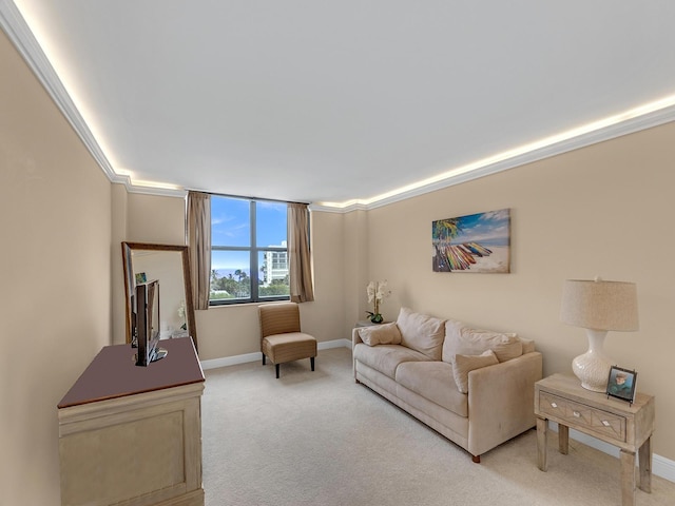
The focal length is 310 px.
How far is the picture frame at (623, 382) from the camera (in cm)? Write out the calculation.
Edges: (625, 368), (617, 399)
Real size ≈ 20.6 cm
Size in pixels = sqrt((625 - 617)^2 + (399 - 368)^2) = 32 px
Distance = focal length * real size / size in pixels = 310 * 20.6 / 32 = 199.6 cm
